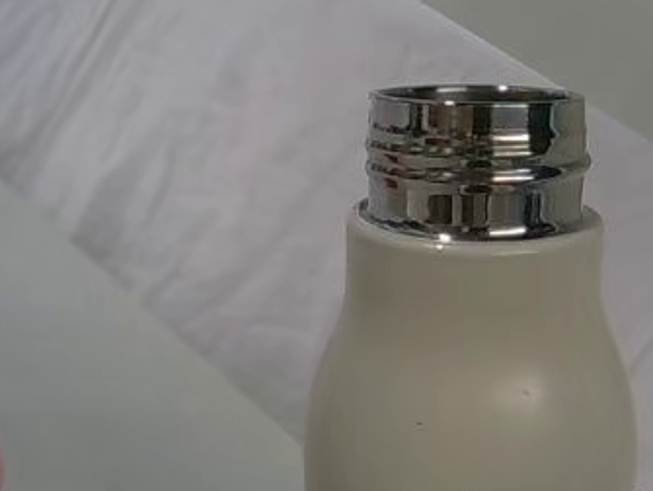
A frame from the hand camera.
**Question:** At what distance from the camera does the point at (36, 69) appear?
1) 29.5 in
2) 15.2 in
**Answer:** 1

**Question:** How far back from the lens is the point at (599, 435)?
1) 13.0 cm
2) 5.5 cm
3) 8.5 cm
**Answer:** 1

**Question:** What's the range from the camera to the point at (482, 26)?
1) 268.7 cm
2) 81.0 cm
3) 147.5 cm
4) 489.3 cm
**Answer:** 2

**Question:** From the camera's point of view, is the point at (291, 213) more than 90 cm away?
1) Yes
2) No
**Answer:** 2

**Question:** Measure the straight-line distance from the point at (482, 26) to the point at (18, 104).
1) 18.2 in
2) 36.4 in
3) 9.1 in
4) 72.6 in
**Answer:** 1

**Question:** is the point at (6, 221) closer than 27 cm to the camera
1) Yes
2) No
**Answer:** 2

